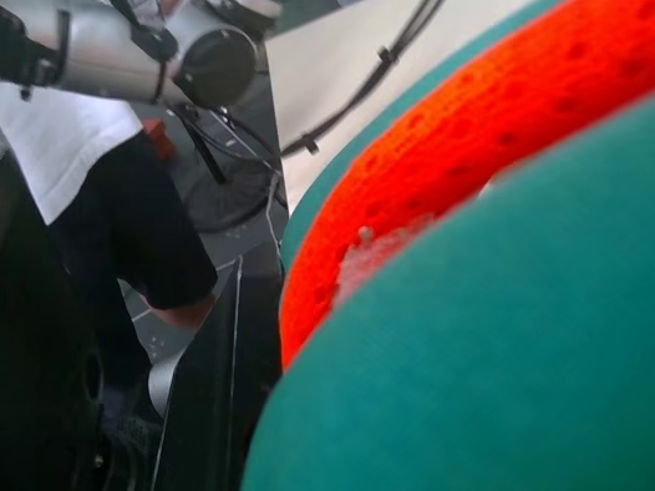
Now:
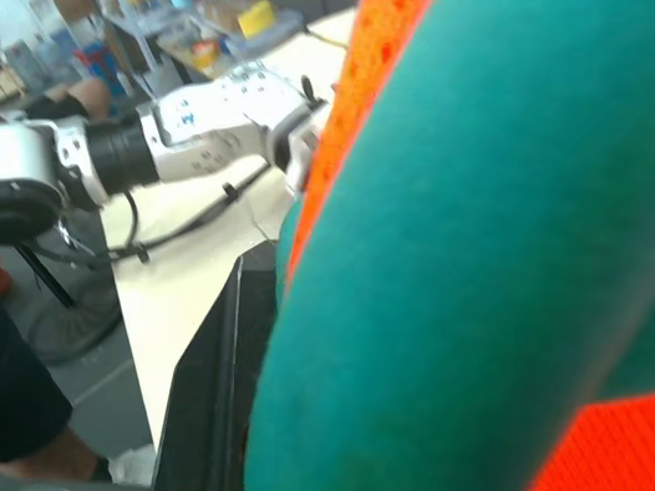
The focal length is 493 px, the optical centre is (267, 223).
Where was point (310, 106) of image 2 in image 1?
hidden
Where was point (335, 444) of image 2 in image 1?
out of view
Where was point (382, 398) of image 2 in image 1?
out of view
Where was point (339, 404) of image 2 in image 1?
out of view
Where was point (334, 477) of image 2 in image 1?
out of view
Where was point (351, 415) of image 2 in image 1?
out of view
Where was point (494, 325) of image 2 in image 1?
out of view
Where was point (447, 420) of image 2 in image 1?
out of view
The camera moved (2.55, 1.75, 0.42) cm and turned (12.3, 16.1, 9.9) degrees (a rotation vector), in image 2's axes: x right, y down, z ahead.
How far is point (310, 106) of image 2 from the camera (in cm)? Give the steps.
Same point in image 1: hidden, so can't triangulate
Depth ≈ 34.2 cm
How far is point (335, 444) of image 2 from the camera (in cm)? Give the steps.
Same point in image 1: out of view, so can't triangulate
Depth ≈ 5.2 cm
